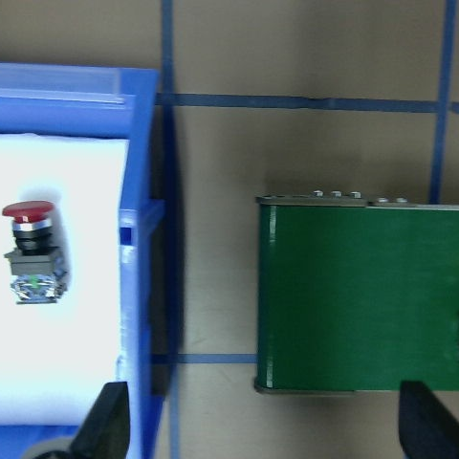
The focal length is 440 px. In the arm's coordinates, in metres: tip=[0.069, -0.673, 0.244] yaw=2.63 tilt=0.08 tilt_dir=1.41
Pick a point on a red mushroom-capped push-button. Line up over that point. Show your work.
Red mushroom-capped push-button: at (28, 210)
Going straight down, the gripper lands at: (240, 246)
Offset right in the image: about -0.168 m
Offset up in the image: about 0.040 m
Image right, in the arm's axes = (cos(yaw), sin(yaw)) = (cos(2.63), sin(2.63)) = (-0.872, 0.490)
Image up, in the arm's axes = (-sin(yaw), cos(yaw)) = (-0.490, -0.872)
Move = offset right * image right + offset up * image up = -0.168 * (-0.872, 0.490) + 0.040 * (-0.490, -0.872) = (0.127, -0.117) m
Goal = tip + move = (0.069, -0.673) + (0.127, -0.117) = (0.196, -0.790) m
Length of the move = sqrt(0.127^2 + (-0.117)^2) = 0.173 m
Already lined up (within 0.02 m)? 0.173 >= 0.02, so no
